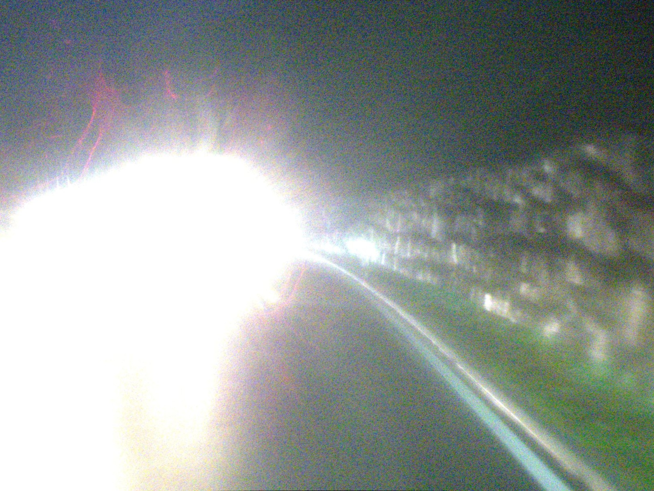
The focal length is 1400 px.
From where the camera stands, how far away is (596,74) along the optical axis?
3498 cm

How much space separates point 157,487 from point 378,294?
21312 millimetres

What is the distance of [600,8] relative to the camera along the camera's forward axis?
1300 inches

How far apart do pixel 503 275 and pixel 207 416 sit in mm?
9659

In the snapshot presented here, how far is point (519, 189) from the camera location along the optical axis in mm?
19969

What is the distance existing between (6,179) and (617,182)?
8972 millimetres

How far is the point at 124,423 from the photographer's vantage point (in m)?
10.6

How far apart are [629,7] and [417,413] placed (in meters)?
22.3

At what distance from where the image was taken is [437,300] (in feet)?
81.0

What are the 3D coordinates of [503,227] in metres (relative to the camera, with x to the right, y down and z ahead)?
(2.64, -0.26, 20.96)

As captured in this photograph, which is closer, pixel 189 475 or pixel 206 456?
pixel 189 475

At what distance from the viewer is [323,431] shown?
10.2 metres

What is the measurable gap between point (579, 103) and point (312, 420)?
25.2m

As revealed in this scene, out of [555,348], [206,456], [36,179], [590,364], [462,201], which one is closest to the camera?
[206,456]

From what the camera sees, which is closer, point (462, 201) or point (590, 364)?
point (590, 364)

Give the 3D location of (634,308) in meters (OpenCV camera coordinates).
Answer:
(2.61, 0.53, 11.85)

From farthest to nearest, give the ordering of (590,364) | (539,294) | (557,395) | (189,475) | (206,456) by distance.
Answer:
1. (539,294)
2. (590,364)
3. (557,395)
4. (206,456)
5. (189,475)

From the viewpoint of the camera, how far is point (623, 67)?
31182 millimetres

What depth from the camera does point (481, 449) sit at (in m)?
9.37

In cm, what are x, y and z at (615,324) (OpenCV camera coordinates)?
(255, 69, 1237)

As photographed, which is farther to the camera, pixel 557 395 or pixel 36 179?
pixel 36 179

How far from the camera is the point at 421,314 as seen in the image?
73.3 ft

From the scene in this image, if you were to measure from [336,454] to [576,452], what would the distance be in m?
1.58
